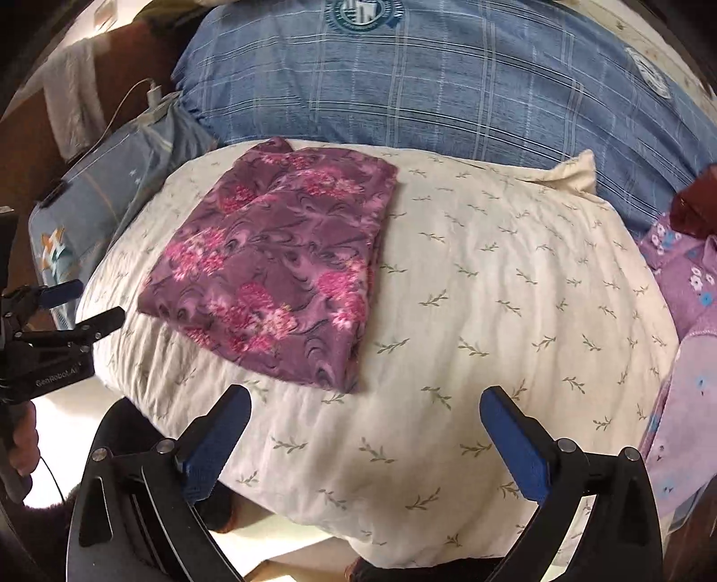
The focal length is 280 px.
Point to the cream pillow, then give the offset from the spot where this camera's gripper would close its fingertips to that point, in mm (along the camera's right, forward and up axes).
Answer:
(493, 313), offset (111, 88, 31)

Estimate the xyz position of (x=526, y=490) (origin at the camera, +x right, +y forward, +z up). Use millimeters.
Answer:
(52, 61, -58)

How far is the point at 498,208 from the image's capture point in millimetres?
308

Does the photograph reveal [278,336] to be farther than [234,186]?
No

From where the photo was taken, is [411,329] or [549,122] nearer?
[411,329]

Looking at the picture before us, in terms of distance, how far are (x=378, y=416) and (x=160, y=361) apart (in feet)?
0.711

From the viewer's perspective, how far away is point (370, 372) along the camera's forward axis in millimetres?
203

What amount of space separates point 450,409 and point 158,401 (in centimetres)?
25.6

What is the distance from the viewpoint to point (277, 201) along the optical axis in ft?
0.789

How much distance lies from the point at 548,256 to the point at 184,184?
583 mm

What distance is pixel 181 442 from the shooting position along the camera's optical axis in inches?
2.51

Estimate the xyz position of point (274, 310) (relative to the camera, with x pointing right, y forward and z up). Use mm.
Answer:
(-66, 199, -3)

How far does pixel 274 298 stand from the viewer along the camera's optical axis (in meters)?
0.201

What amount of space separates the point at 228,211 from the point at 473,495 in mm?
333

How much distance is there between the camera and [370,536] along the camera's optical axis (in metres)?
0.148

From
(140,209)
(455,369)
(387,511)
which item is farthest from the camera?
(140,209)

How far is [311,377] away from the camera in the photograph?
18.7 cm

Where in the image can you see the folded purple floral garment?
(278, 268)

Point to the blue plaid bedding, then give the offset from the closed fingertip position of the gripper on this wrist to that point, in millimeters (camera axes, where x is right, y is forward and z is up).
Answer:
[449, 89], offset (149, 222, 414)

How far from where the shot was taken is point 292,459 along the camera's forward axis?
0.573 feet
